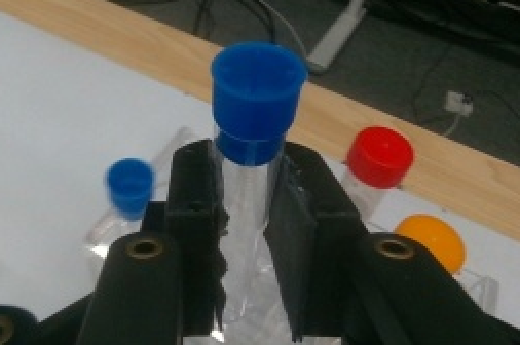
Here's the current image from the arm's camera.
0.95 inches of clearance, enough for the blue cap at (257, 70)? yep
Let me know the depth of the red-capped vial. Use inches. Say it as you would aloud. six inches
